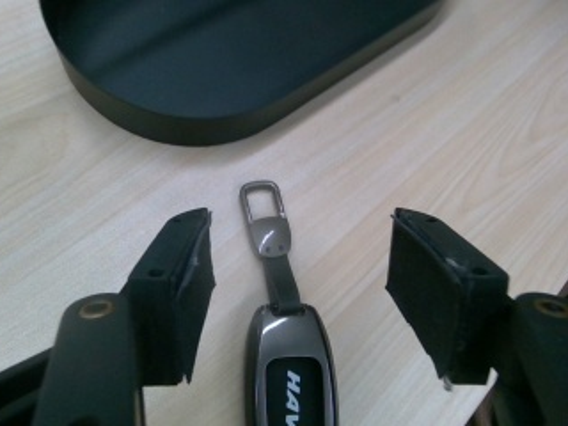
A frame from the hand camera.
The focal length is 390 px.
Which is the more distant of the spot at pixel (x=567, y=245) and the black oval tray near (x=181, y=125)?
My answer is the spot at pixel (x=567, y=245).
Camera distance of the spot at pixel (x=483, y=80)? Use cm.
About 27.4 cm from the camera.
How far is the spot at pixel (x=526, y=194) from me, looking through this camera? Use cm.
Looks like 24.9 cm.
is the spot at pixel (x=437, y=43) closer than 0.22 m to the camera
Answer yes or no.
No
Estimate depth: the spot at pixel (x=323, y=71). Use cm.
20.8 cm or so.
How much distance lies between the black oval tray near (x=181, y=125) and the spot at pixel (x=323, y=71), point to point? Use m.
It's about 0.082 m.
